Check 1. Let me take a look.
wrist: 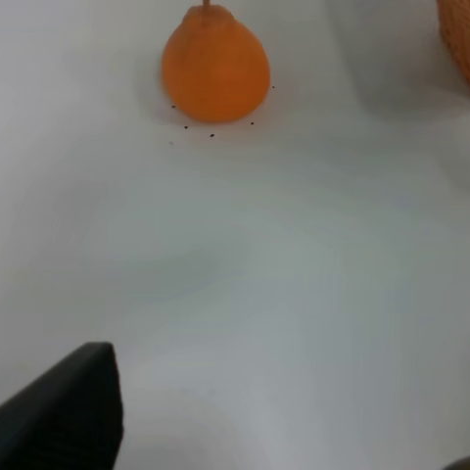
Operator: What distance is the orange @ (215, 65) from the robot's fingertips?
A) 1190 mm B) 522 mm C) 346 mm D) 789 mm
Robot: C) 346 mm
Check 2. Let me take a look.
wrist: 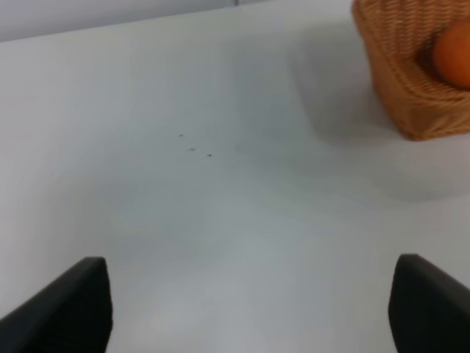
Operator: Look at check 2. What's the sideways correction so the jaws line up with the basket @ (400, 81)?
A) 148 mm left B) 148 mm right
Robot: B) 148 mm right
